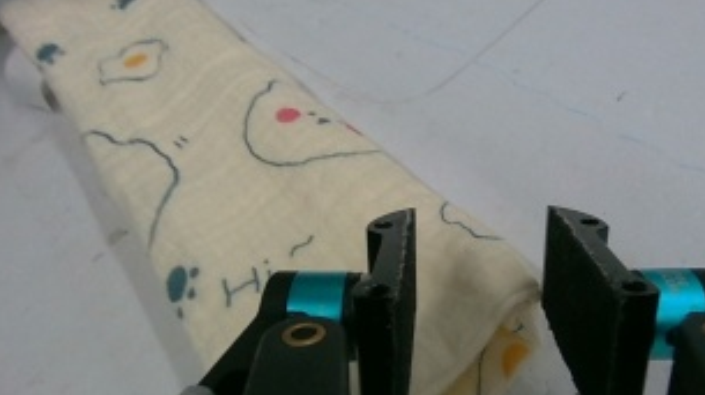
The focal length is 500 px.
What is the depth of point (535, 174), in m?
0.154
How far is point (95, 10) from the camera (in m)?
0.234
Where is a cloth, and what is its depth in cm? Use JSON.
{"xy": [250, 183], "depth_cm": 14.9}
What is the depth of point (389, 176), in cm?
12.7
